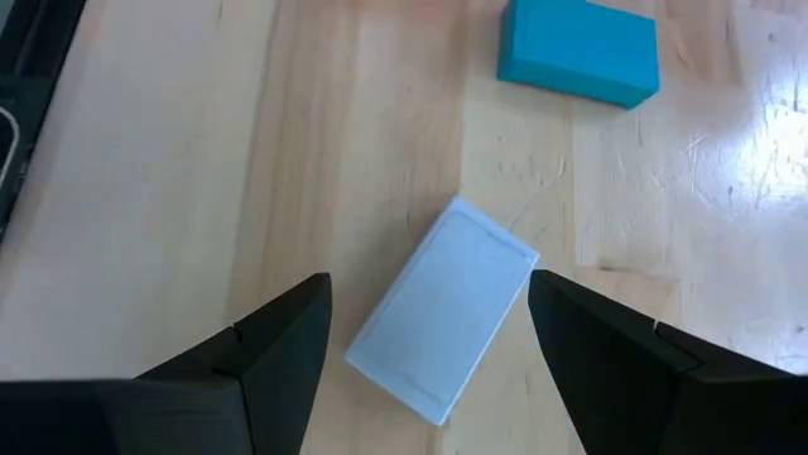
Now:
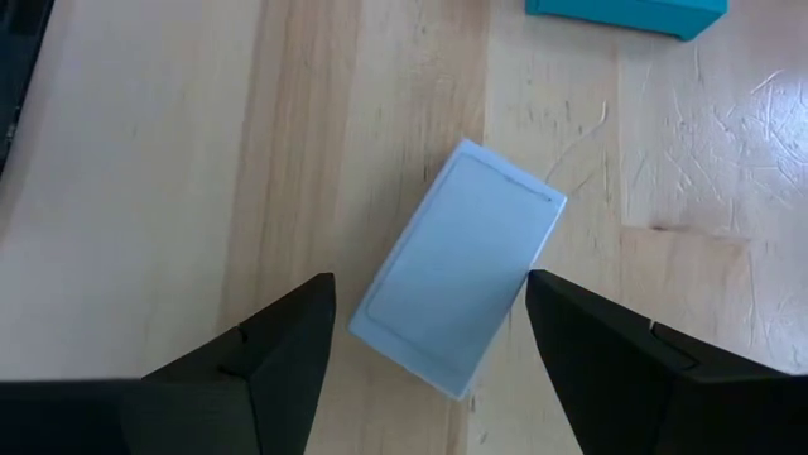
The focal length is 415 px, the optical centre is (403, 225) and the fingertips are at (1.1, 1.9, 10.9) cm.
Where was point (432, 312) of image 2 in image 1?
[420, 346]
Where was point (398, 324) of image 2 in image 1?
[389, 355]
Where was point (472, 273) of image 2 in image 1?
[456, 312]
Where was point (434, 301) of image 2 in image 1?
[422, 336]
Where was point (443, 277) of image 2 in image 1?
[431, 315]
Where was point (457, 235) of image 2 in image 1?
[442, 279]
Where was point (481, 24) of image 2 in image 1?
[459, 86]
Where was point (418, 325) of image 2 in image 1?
[408, 356]
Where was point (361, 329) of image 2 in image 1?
[355, 358]
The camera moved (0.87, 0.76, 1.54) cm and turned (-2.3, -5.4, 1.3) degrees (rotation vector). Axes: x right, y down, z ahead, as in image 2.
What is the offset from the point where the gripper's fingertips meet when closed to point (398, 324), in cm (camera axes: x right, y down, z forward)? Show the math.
Same point in image 1: (389, 355)
Lens distortion: small
Without the rotation = (389, 355) rotated by (2.3, 5.4, -1.3) degrees = (431, 337)
Parallax in x = 431 - 398 = 33 px
Pixels from centre = 431 - 403 = 28 px
Depth = (focal length × move right - pixels from centre × move ahead) / parallax = (415 × 0.87 - 28 × 1.54) / 33 = (361.05 - 43.12) / 33 = 317.93 / 33 = 9.6 cm
Right of the camera = (x - centre x) × depth / focal length = (398 - 403) × 9.6 / 415 = -0.1 cm
Down from the camera = (y - centre y) × depth / focal length = (324 - 225) × 9.6 / 415 = 2.3 cm
Offset = (right, down, depth) - fingertips = (-0.1, 2.3, 9.6) - (1.1, 1.9, 10.9) = (-1.2, 0.4, -1.3) cm
Between the fingers? yes
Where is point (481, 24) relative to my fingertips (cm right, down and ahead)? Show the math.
Same point in image 1: (459, 86)
Lens distortion: small
Without the rotation = (459, 86) rotated by (2.3, 5.4, -1.3) degrees = (497, 63)
Parallax in y = 63 - 24 = 39 px
Pixels from centre = 63 - 225 = -162 px
Depth = (focal length × move down - pixels from centre × move ahead) / parallax = (415 × 0.76 - (-162) × 1.54) / 39 = (315.4 - (-249.48)) / 39 = 564.88 / 39 = 14.5 cm
Right of the camera = (x - centre x) × depth / focal length = (481 - 403) × 14.5 / 415 = 2.7 cm
Down from the camera = (y - centre y) × depth / focal length = (24 - 225) × 14.5 / 415 = -7.0 cm
Offset = (right, down, depth) - fingertips = (2.7, -7.0, 14.5) - (1.1, 1.9, 10.9) = (1.6, -8.9, 3.6) cm
Between the fingers? no
